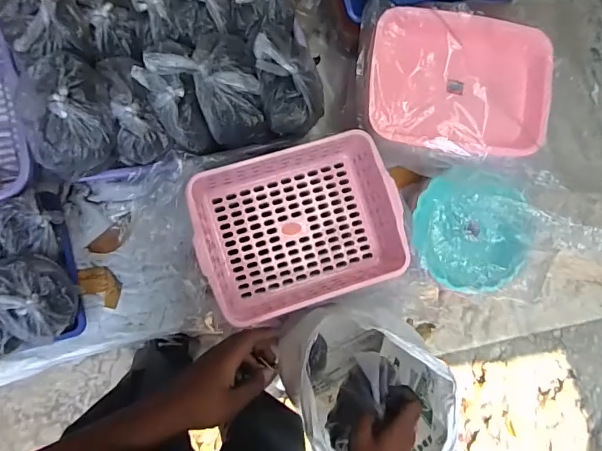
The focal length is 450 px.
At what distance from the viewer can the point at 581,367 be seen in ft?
4.773

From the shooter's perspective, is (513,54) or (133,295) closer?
(513,54)

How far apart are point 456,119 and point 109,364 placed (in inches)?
41.45

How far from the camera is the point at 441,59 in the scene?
28.05 inches

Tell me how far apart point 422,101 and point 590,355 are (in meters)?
1.206

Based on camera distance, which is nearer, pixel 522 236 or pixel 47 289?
pixel 47 289

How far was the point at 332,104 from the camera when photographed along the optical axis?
921 millimetres

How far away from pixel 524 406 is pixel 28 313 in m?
1.399

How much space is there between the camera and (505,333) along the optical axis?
1.391 metres

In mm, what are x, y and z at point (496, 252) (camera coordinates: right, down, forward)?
(368, 51, 857)

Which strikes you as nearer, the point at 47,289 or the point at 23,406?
the point at 47,289

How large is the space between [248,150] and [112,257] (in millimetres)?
334

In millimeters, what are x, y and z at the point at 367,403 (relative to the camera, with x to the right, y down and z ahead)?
(87, 234, 595)

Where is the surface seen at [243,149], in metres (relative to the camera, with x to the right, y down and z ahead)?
(-0.094, -0.125, 0.739)

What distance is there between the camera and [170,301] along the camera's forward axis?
33.58 inches

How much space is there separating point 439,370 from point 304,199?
37.9 cm

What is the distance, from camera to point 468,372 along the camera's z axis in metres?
1.386

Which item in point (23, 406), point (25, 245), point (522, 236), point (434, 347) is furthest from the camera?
point (434, 347)

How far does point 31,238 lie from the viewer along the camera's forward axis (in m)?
0.709

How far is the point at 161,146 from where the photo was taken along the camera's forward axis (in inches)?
26.77

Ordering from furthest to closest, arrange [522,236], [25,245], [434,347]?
[434,347], [522,236], [25,245]

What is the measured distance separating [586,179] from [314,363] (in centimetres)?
83.5

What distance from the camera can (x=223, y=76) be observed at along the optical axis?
26.06 inches
